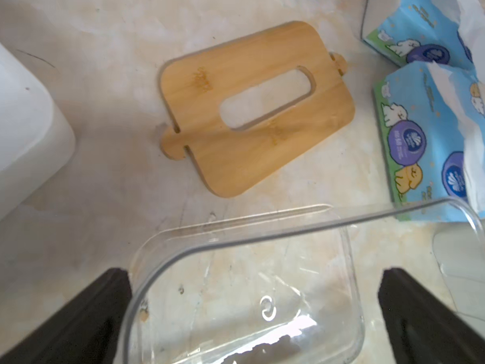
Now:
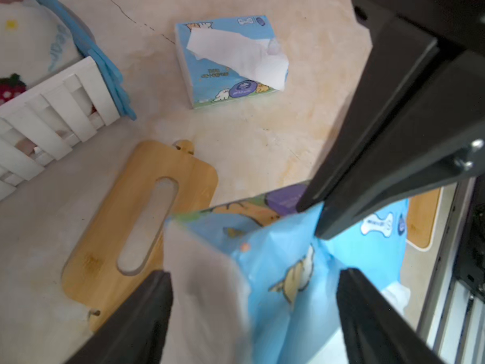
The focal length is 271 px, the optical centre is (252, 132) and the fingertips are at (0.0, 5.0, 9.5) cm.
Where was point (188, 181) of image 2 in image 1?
[324, 94]
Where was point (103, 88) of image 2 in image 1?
out of view
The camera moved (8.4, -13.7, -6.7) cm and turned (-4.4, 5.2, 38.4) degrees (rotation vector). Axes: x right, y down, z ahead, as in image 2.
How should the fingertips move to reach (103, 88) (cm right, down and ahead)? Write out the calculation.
In image 1: out of view, so can't triangulate
Depth by eye ~ 27.9 cm
Right of the camera ~ -15.5 cm
Down from the camera ~ -4.2 cm
From the fingertips = (right, down, depth) - fingertips = (-15.5, -4.2, 27.9) - (0.0, 5.0, 9.5) = (-15.5, -9.2, 18.4) cm
Between the fingers? no
